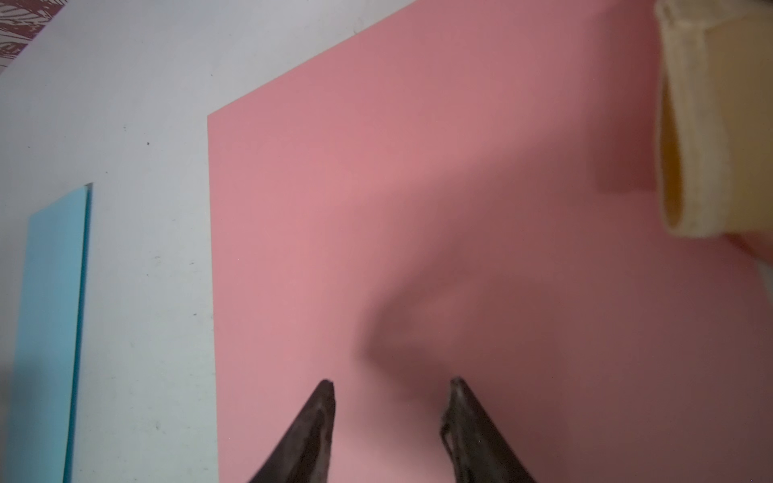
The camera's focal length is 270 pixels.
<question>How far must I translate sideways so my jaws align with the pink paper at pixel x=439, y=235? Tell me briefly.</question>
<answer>My estimate is 1.5 centimeters to the right.</answer>
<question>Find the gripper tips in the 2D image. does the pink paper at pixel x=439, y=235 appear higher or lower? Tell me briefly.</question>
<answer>The pink paper at pixel x=439, y=235 is higher in the 2D image.</answer>
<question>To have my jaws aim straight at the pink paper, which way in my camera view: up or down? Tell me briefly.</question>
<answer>Up, in the camera frame.</answer>
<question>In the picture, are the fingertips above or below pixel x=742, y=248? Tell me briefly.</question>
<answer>The fingertips appear below pixel x=742, y=248 in the picture.</answer>
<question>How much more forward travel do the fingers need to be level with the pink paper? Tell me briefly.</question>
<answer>I'd say 3.3 centimeters.</answer>
